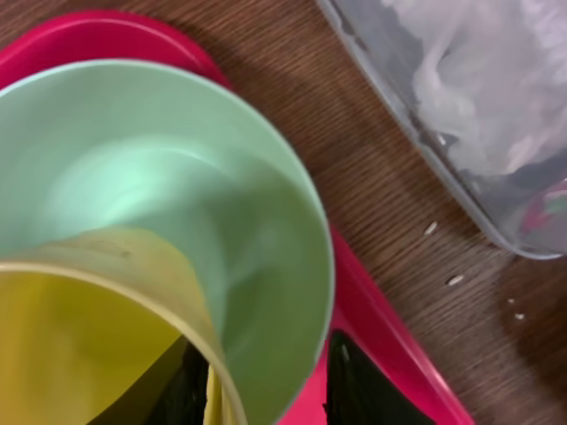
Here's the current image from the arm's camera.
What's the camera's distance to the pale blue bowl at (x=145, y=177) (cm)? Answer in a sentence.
The photo places the pale blue bowl at (x=145, y=177) at a depth of 14.2cm.
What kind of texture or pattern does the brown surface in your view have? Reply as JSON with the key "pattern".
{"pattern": "wood grain"}
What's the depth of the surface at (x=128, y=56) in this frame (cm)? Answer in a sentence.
In camera coordinates, the surface at (x=128, y=56) has a depth of 14.2cm.
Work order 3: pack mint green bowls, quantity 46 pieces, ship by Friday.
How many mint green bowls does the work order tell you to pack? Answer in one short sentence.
The work order calls for 46 pieces.
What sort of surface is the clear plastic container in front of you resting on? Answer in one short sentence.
It is resting on a brown wooden surface.
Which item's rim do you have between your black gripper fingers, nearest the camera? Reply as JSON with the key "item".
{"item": "yellow cup"}
